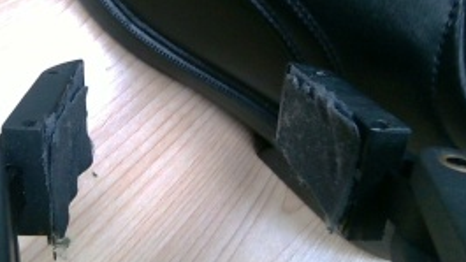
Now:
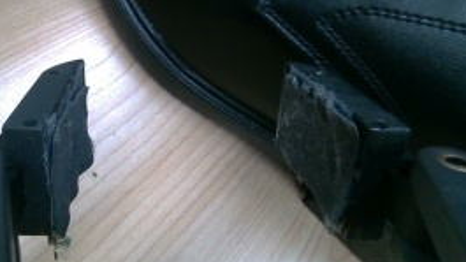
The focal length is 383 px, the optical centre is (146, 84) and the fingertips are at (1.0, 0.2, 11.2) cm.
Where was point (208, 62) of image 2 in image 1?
[156, 11]
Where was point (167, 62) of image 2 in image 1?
[118, 14]
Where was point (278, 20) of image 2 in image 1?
out of view
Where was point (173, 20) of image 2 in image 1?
out of view
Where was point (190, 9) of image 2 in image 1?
out of view
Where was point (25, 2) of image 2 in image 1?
out of view
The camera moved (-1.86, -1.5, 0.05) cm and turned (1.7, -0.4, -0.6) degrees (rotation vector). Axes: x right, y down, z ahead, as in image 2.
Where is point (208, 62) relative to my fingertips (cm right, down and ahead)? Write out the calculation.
In image 1: (156, 11)
Lens distortion: small
With the camera's turn undone = (156, 11) rotated by (-1.7, 0.4, 0.6) degrees = (159, 23)
Shift in x = 159 - 208 = -49 px
Pixels from centre = 159 - 146 = 13 px
Depth = (focal length · move right - pixels from centre · move ahead) / shift = (383 · (-1.86) - 13 · 0.05) / (-49) = (-712.38 - 0.65) / (-49) = -713.03 / (-49) = 14.6 cm
Right of the camera = (x - centre x) · depth / focal length = (208 - 146) · 14.6 / 383 = 2.4 cm
Down from the camera = (y - centre y) · depth / focal length = (62 - 84) · 14.6 / 383 = -0.8 cm
Offset = (right, down, depth) - fingertips = (2.4, -0.8, 14.6) - (1.0, 0.2, 11.2) = (1.4, -1.0, 3.4) cm
Between the fingers? no
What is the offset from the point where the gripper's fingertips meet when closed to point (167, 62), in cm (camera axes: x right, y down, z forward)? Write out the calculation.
In image 1: (118, 14)
Lens distortion: small
With the camera's turn undone = (118, 14) rotated by (-1.7, 0.4, 0.6) degrees = (121, 25)
Shift in x = 121 - 167 = -46 px
Pixels from centre = 121 - 146 = -25 px
Depth = (focal length · move right - pixels from centre · move ahead) / shift = (383 · (-1.86) - (-25) · 0.05) / (-46) = (-712.38 - (-1.25)) / (-46) = -711.13 / (-46) = 15.5 cm
Right of the camera = (x - centre x) · depth / focal length = (167 - 146) · 15.5 / 383 = 0.8 cm
Down from the camera = (y - centre y) · depth / focal length = (62 - 84) · 15.5 / 383 = -0.9 cm
Offset = (right, down, depth) - fingertips = (0.8, -0.9, 15.5) - (1.0, 0.2, 11.2) = (-0.2, -1.1, 4.3) cm
Between the fingers? no
